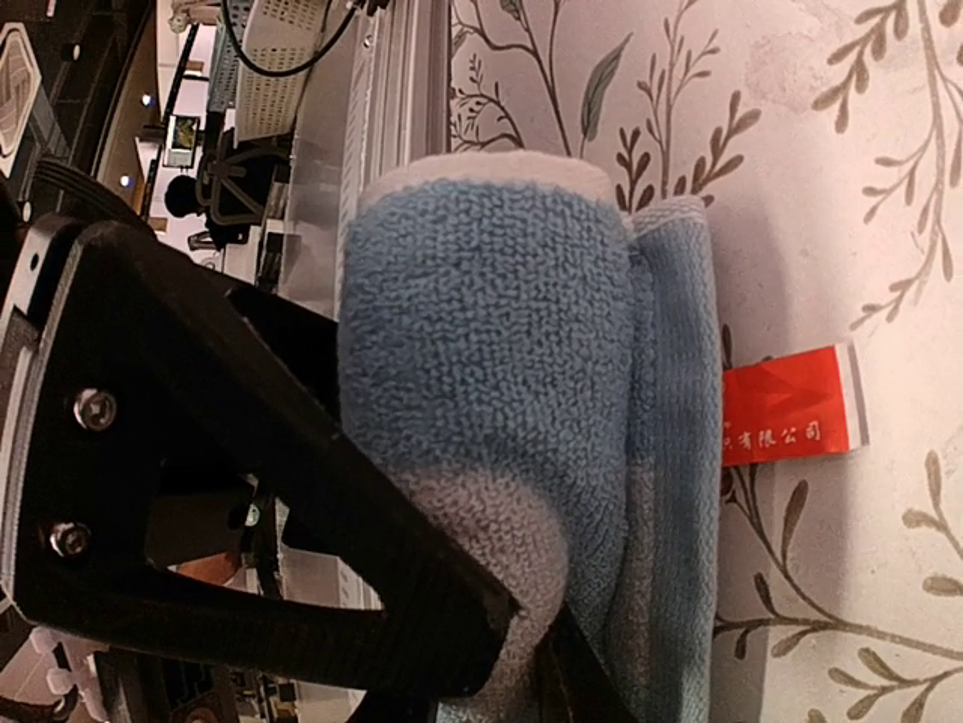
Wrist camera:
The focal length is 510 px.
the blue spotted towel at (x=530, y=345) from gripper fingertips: 5.8 centimetres
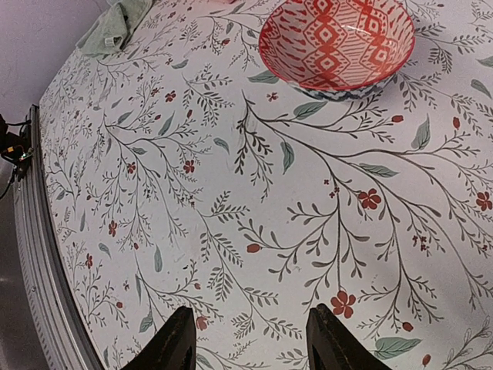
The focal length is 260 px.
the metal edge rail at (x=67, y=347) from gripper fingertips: 35.6 centimetres
